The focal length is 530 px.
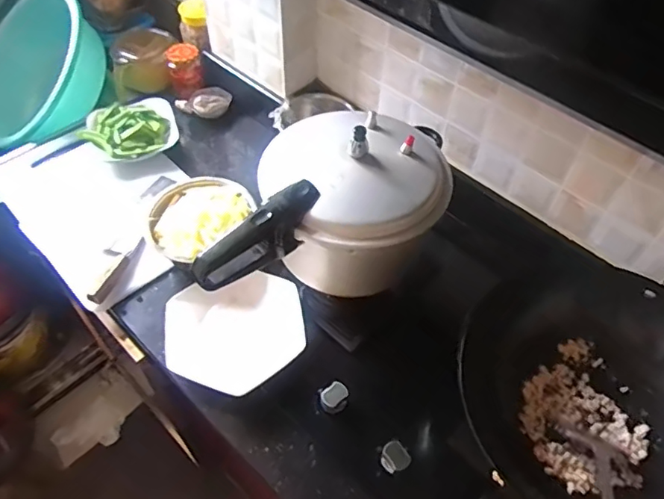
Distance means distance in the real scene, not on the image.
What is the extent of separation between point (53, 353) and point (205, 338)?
0.876 meters

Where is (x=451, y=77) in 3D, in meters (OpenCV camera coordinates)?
(0.198, -0.284, 0.875)

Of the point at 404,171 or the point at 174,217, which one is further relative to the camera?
the point at 174,217

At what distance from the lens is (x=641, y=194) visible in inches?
29.25

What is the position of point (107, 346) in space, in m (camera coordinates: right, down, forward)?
(-0.658, 0.286, 1.552)

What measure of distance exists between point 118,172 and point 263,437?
2.005 feet

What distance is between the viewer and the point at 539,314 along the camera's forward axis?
66.7 centimetres

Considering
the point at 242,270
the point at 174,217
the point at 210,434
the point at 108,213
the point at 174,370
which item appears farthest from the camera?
the point at 210,434

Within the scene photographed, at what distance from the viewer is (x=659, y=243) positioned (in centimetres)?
76.0

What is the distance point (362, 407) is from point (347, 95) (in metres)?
0.643

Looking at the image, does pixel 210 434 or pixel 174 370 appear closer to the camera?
pixel 174 370

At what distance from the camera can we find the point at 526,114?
0.811 m

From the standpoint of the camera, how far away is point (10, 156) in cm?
110.0

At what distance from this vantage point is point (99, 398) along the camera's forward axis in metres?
1.591

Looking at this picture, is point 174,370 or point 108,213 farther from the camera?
point 108,213

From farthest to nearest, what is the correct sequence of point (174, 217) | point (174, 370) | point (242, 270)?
1. point (174, 217)
2. point (174, 370)
3. point (242, 270)

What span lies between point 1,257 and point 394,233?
1036 mm

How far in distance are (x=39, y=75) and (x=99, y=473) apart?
1.068 meters

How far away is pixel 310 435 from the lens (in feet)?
2.481

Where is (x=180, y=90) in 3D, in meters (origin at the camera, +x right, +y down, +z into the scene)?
(-0.342, -0.359, 1.193)

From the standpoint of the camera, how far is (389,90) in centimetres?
100.1

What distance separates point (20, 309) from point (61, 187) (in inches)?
18.86

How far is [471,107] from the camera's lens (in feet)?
2.846
